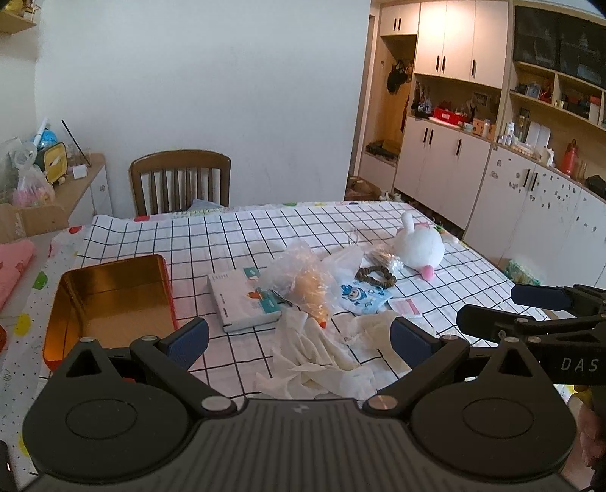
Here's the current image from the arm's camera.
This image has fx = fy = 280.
**Tell me the distance from the camera to point 445,70. Roughly is fine.**
Point 445,70 sits 192 cm from the camera.

**Determine whether point 347,354 or point 403,341 is closer to the camera.**
The nearer to the camera, of point 347,354 and point 403,341, is point 403,341.

**what depth is point 431,240 at
Roughly is fine.**
Seen from the camera, point 431,240 lies at a depth of 52 cm.

**Range to point 450,92? Roughly is fine.**
Point 450,92 is at a depth of 219 cm.

**Estimate depth: point 534,299. Roughly is fine.**
The distance between the camera and point 534,299 comes out to 18 cm.

**How far is point 403,341 away from point 445,70? Roughly is fine.**
The segment joining point 403,341 and point 445,70 has a length of 277 cm.

**How far from point 302,179 is point 450,92? Roughly is fine.**
In the real scene, point 450,92 and point 302,179 are separated by 201 cm, point to point.

